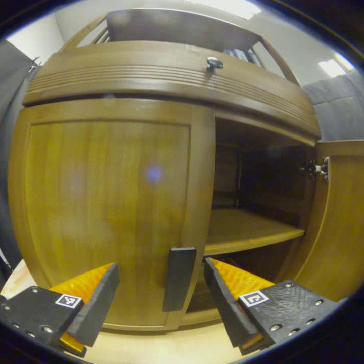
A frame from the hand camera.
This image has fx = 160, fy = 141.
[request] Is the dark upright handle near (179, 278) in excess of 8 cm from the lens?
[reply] yes
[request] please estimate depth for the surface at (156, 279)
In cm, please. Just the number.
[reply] 19.2
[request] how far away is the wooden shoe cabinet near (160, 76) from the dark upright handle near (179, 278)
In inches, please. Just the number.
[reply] 12.1
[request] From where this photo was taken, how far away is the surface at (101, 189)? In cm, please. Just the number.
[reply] 16.4
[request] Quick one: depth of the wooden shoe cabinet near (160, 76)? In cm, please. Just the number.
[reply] 17.7
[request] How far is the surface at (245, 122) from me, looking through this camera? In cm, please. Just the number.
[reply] 23.3
